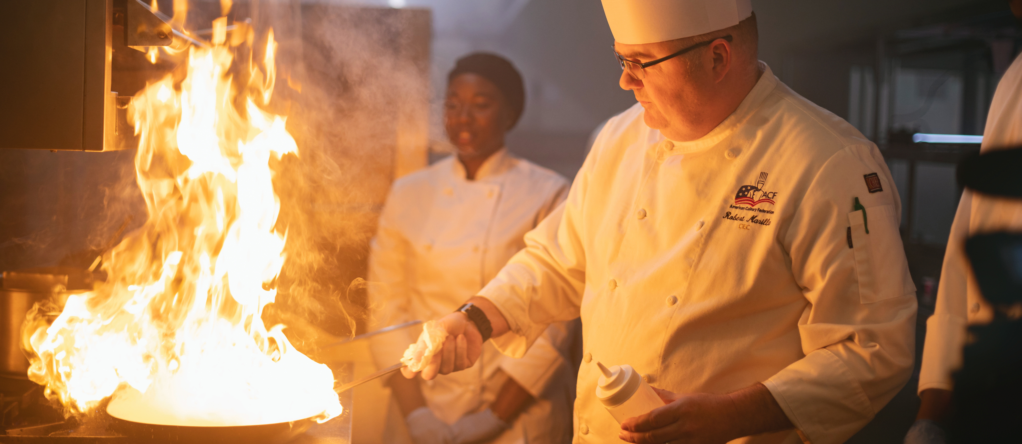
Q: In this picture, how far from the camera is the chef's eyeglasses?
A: 36.8 inches
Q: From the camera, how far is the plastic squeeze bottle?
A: 31.0 inches
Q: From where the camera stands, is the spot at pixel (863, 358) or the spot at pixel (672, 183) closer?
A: The spot at pixel (863, 358)
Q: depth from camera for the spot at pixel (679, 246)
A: 36.7 inches
